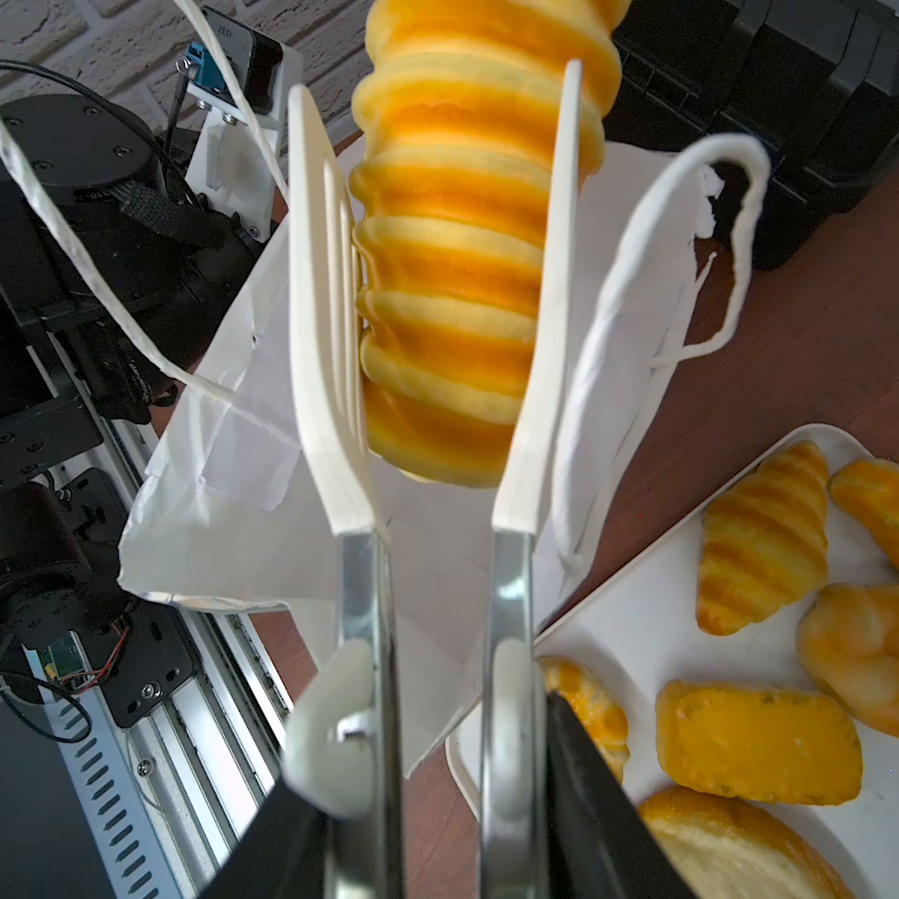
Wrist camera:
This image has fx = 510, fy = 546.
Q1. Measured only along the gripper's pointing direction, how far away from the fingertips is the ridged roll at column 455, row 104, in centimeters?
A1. 6.8 centimeters

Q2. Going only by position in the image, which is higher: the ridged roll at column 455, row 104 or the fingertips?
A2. the ridged roll at column 455, row 104

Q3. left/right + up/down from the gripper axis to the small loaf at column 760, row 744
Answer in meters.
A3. right: 0.186 meters, down: 0.200 meters

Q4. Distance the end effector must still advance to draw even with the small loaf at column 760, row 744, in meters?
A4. 0.135 meters

